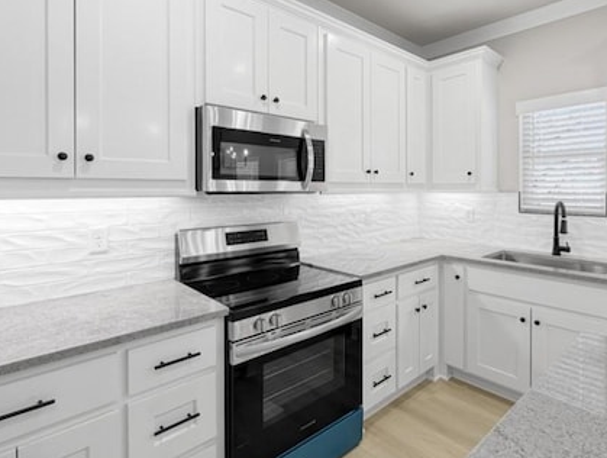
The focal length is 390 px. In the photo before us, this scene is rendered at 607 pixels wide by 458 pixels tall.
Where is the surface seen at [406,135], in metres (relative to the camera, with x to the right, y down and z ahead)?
(0.84, -0.76, 2.97)

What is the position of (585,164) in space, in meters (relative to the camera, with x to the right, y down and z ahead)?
(2.08, -0.47, 2.56)

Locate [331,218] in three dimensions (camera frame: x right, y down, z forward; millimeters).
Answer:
(227, -95, 2885)

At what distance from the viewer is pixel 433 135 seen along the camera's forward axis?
3.14m

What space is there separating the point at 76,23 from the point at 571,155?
10.1ft

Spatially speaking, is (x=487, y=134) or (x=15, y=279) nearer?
(x=15, y=279)

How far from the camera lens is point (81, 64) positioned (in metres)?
1.59

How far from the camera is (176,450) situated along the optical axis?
1.63 m

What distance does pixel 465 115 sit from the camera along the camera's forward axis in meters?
2.92

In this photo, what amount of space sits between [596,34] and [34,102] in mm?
3298

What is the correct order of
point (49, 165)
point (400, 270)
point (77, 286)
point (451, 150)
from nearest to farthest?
point (49, 165), point (77, 286), point (400, 270), point (451, 150)

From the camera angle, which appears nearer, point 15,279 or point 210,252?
point 15,279

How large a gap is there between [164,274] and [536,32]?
10.3ft

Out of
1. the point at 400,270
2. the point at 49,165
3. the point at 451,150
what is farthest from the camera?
the point at 451,150

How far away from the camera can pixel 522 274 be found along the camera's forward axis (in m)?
2.38

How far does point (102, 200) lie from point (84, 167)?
357 mm

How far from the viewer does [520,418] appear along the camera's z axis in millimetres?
791

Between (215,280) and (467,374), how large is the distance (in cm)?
196

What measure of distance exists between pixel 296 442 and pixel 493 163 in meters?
2.44

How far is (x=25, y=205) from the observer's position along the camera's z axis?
1.81 metres

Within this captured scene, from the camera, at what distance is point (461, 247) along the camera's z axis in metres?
3.15

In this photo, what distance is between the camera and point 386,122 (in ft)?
9.20

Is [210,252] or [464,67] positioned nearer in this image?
[210,252]
